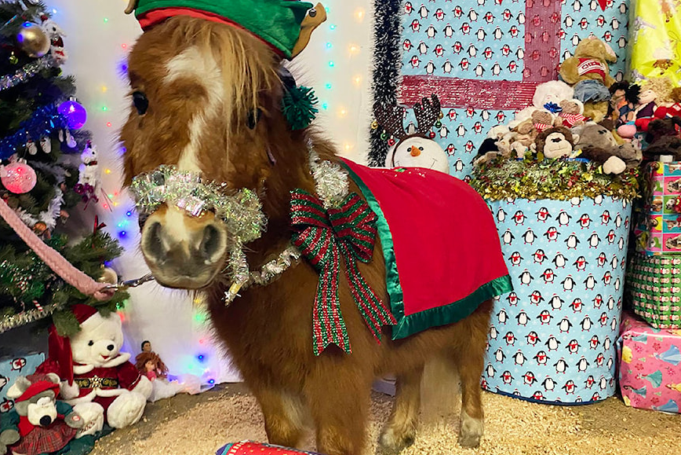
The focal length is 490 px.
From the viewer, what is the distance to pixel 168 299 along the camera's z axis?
212 centimetres

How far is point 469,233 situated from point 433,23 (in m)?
1.31

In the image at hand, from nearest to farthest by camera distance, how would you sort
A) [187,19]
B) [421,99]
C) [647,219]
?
1. [187,19]
2. [647,219]
3. [421,99]

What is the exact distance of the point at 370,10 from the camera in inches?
92.3

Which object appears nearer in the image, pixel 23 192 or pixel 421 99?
pixel 23 192

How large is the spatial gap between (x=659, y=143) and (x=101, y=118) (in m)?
2.25

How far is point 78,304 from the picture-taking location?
173cm

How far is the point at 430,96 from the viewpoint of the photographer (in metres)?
2.33

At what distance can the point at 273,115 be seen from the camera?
34.1 inches

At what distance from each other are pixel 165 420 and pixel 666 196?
2027 mm

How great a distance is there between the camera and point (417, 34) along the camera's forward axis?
2.35 metres

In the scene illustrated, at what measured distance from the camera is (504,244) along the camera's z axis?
1.92 metres

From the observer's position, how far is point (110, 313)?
1772mm

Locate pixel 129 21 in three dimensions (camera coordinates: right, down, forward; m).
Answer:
(-0.90, -0.87, 2.08)

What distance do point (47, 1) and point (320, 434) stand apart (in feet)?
6.59

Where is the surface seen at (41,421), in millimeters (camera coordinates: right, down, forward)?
(-909, 588, 1465)

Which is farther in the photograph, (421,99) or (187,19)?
(421,99)

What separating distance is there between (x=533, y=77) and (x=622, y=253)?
89 centimetres

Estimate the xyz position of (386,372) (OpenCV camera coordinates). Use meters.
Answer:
(0.12, 0.36, 1.24)

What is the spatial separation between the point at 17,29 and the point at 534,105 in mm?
2014

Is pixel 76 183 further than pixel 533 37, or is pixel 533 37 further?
pixel 533 37

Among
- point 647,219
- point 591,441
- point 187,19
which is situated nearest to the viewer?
point 187,19

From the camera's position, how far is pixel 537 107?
2.15m
